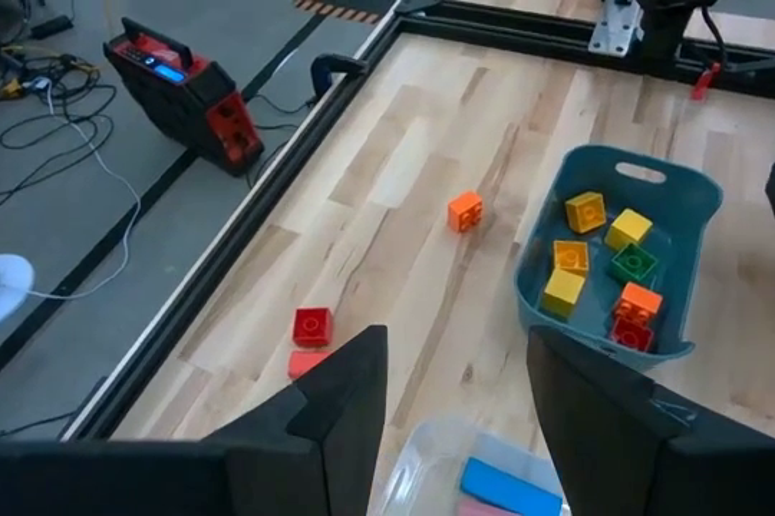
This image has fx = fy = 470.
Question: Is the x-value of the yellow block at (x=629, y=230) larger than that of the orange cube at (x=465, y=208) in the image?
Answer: Yes

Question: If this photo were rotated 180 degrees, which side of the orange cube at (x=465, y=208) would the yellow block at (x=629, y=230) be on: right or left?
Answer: Left

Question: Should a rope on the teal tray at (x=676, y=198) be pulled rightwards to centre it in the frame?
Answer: No

